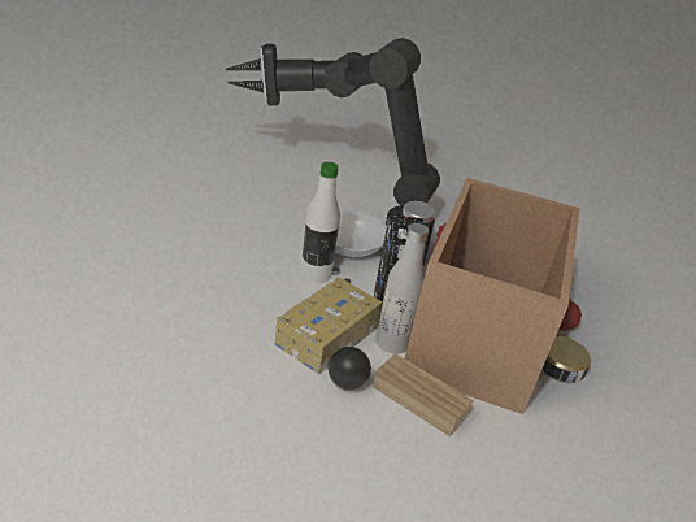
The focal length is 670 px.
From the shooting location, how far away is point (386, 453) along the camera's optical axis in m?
0.953

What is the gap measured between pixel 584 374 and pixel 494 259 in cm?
26.5

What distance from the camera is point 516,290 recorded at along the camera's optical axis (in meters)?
0.939

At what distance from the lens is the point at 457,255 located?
50.30 inches

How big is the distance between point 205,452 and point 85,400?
198mm

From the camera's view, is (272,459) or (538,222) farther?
(538,222)

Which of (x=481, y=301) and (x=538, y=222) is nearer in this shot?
(x=481, y=301)

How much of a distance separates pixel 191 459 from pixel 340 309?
13.42 inches

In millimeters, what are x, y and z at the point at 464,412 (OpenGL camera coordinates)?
(172, -224, -994)

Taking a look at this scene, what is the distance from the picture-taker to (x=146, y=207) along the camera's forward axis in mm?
1390

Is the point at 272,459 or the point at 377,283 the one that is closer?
the point at 272,459

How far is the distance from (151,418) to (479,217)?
659 mm

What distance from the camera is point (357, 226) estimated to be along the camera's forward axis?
55.42 inches

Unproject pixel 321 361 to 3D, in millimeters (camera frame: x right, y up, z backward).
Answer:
(-41, -157, -1046)

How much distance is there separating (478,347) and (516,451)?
160 mm

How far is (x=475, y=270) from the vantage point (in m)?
1.282

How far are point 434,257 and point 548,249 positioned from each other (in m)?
0.330

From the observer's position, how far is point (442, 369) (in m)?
1.057

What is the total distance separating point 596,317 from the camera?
128.3cm

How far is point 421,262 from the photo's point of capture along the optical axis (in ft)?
3.421

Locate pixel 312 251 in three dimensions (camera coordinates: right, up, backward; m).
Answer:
(-0.065, 0.018, -1.215)
